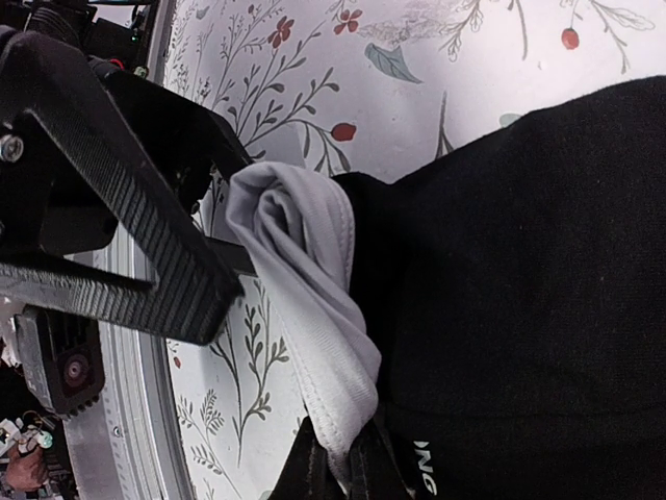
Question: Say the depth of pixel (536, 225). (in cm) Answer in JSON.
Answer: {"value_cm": 7.1}

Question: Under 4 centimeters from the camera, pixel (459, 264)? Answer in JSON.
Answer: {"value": false}

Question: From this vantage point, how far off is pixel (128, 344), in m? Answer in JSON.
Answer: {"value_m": 0.236}

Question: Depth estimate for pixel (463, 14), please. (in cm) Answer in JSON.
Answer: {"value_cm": 9.8}

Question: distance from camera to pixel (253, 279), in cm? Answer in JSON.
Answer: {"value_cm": 14.7}

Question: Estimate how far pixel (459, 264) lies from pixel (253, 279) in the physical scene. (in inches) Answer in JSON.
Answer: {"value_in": 3.6}

